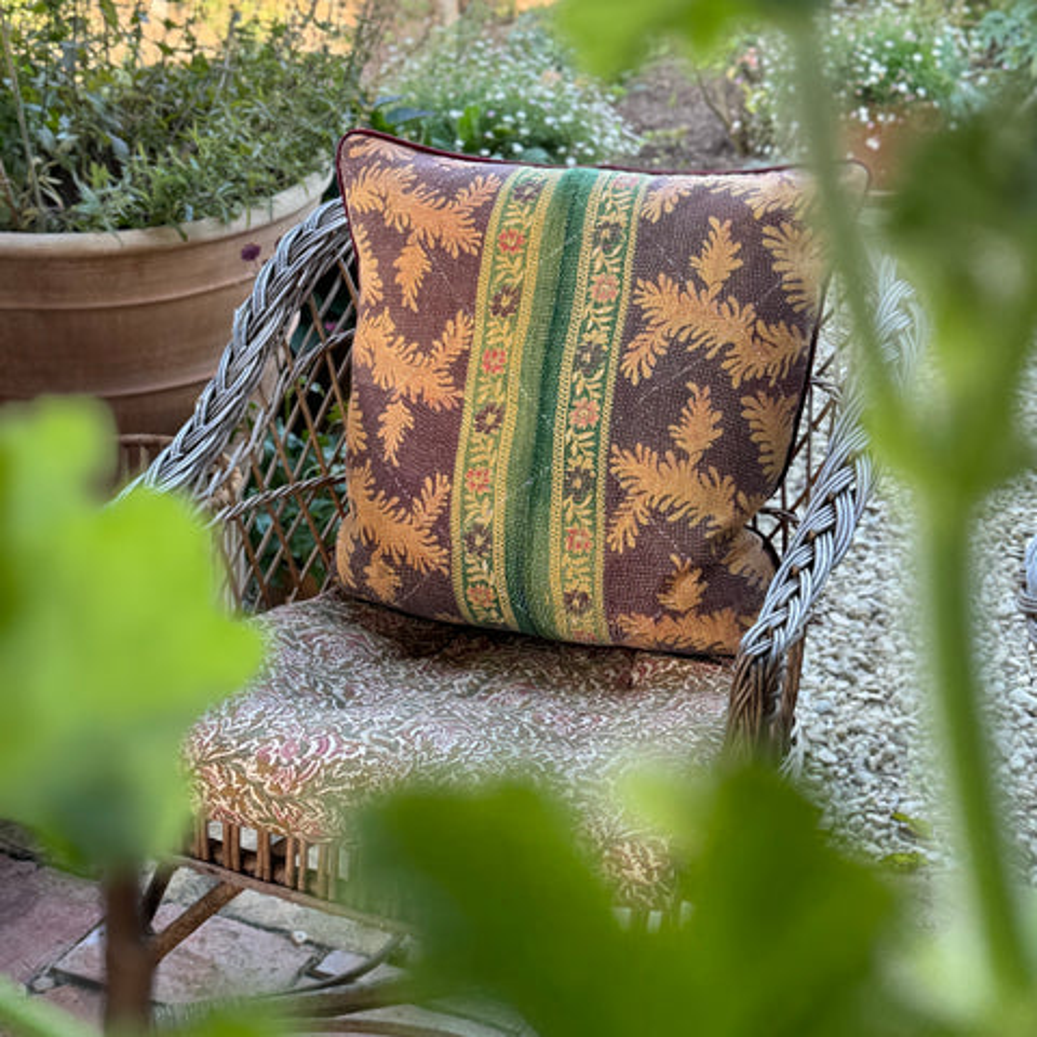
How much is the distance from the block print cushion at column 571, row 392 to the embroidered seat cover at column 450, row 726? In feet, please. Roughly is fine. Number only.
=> 1
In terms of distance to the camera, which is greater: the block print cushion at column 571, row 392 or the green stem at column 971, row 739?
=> block print cushion
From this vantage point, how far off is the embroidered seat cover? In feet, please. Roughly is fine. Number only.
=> 6
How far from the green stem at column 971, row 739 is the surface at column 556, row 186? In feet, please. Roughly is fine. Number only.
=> 4
